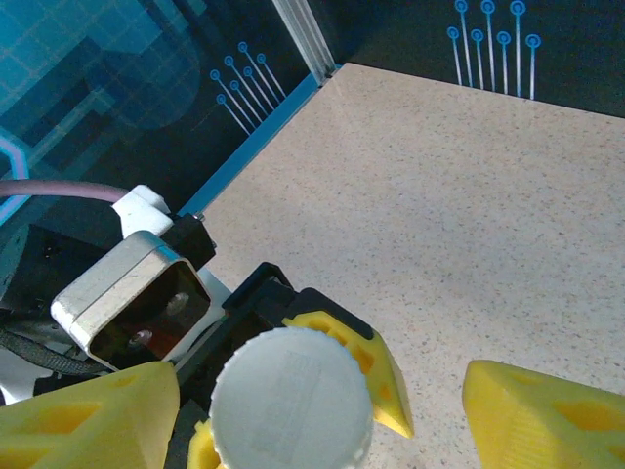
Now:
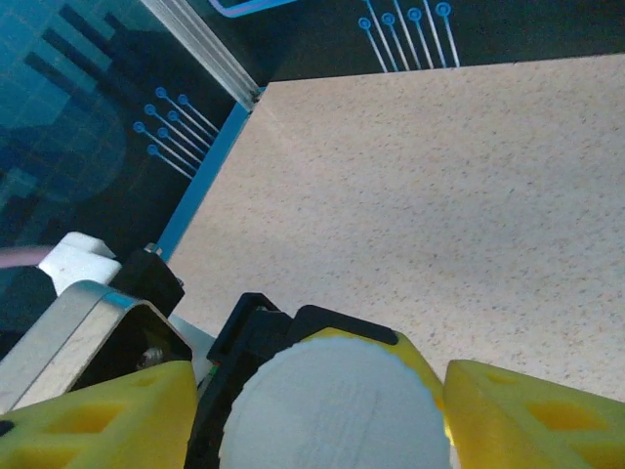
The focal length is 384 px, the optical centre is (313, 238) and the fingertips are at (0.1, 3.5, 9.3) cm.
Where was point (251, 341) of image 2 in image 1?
[258, 304]
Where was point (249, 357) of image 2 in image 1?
[254, 315]
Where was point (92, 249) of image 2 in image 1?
[154, 204]
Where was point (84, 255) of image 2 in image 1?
[147, 207]
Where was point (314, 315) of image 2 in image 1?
[313, 298]
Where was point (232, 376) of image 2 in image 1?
[237, 328]
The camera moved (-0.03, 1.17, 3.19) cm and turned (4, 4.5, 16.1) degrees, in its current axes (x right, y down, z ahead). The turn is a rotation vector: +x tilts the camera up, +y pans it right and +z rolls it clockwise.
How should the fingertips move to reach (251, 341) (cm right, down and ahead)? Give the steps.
Match in image 1: (258, 304)
Lens distortion: small
With the camera's turn undone = (258, 304) rotated by (-4, -4.5, -16.1) degrees = (251, 350)
Parallax in y = 350 - 341 = 9 px, too small to triangulate
Estimated depth: about 14.5 cm
Right of the camera = (x - centre x) * depth / focal length = (251 - 313) * 14.5 / 384 = -2.3 cm
Down from the camera = (y - centre y) * depth / focal length = (341 - 238) * 14.5 / 384 = 3.9 cm
From the fingertips = (right, down, depth) - fingertips = (-2.3, 3.9, 14.5) - (0.1, 3.5, 9.3) = (-2.4, 0.4, 5.2) cm
Would closing now pinch that exact spot? no
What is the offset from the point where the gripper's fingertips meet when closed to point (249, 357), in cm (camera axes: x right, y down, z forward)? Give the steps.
Match in image 1: (254, 315)
Lens distortion: too large to triangulate
Estimated depth: about 14.3 cm
Right of the camera = (x - centre x) * depth / focal length = (249 - 313) * 14.3 / 384 = -2.4 cm
Down from the camera = (y - centre y) * depth / focal length = (357 - 238) * 14.3 / 384 = 4.4 cm
From the fingertips = (right, down, depth) - fingertips = (-2.4, 4.4, 14.3) - (0.1, 3.5, 9.3) = (-2.5, 0.9, 5.0) cm
Would closing now pinch that exact spot? no
